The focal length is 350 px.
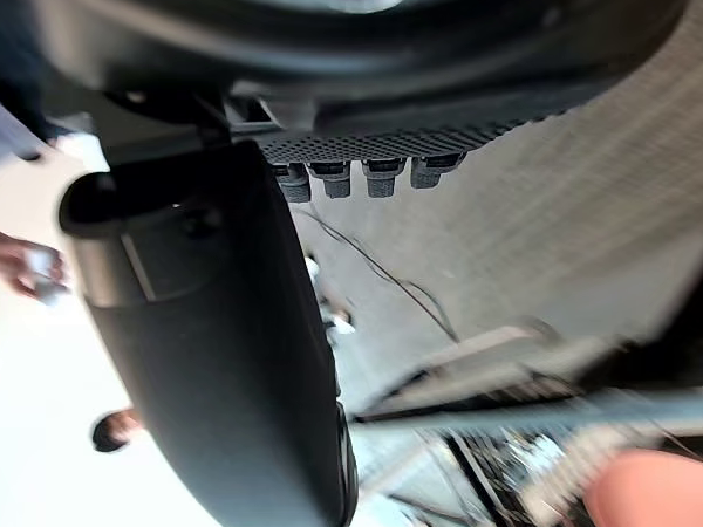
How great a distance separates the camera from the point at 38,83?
11.1 cm

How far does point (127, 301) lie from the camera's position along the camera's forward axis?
0.153ft

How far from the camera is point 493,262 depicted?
3.133ft

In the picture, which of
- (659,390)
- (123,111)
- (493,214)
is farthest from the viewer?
(493,214)

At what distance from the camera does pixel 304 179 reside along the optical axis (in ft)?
0.405

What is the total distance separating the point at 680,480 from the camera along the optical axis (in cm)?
28.5

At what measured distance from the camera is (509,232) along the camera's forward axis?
0.880 m

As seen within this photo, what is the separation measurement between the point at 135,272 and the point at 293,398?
3.4cm

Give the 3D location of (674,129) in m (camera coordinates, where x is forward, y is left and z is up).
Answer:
(0.551, -0.505, 0.210)

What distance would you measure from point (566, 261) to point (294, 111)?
86.5 centimetres

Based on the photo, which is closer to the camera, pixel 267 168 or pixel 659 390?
pixel 267 168

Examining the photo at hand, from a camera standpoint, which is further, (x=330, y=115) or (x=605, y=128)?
(x=605, y=128)

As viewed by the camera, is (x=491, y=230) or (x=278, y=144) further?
(x=491, y=230)

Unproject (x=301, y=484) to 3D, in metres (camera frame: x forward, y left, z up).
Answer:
(0.072, 0.010, -0.045)

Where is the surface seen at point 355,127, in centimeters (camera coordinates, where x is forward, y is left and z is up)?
(6.7, -0.1, 2.6)

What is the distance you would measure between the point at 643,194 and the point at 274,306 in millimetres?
775

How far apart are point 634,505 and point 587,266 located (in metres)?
0.526

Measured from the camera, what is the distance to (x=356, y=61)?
0.163 feet

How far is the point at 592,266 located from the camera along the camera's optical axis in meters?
0.738

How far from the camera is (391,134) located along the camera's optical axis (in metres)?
0.072

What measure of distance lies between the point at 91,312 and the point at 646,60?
93 millimetres

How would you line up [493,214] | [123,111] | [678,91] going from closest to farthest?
[123,111] < [678,91] < [493,214]

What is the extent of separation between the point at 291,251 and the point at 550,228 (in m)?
0.852
